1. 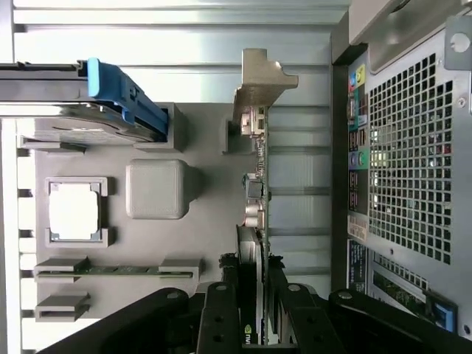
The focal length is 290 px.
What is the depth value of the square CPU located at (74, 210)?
10.4 inches
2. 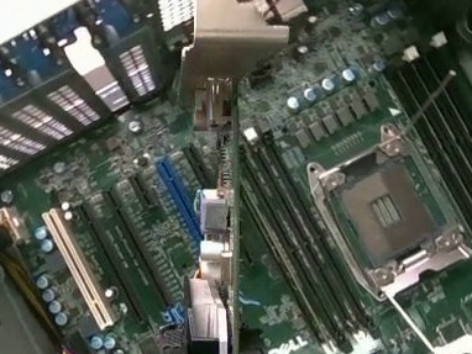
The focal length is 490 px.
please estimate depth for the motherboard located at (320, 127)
12.9 inches
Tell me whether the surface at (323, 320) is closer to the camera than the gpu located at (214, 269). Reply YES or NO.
NO
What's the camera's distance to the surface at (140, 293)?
12.5 inches
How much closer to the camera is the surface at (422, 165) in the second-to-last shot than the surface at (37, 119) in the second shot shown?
3.5 inches
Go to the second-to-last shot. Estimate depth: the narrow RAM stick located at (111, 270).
10.4 inches
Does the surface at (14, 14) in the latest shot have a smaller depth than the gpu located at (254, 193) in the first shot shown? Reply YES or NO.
NO
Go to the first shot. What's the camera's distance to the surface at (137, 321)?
3.3 inches
